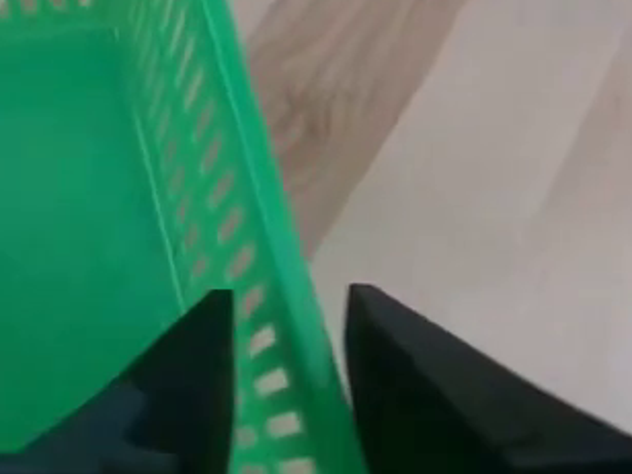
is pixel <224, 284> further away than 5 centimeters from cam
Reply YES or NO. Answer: YES
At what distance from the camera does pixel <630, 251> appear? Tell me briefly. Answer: The distance between the lens and pixel <630, 251> is 19 centimeters.
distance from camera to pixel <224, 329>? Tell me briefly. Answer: Measured from the camera, pixel <224, 329> is 9 centimeters away.
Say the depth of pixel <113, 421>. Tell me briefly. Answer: The estimated depth of pixel <113, 421> from the camera is 6 centimeters.
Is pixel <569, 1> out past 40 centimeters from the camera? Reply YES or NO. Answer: NO
